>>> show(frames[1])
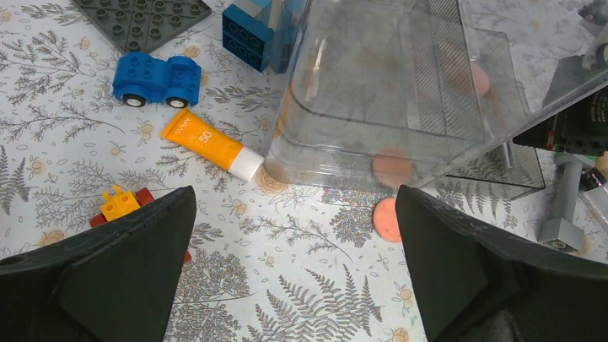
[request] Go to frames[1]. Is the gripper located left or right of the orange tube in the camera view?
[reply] Right.
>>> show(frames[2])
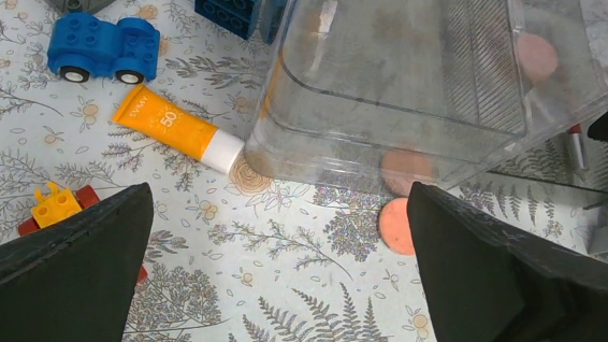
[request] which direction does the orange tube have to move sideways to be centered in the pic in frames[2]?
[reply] Right.
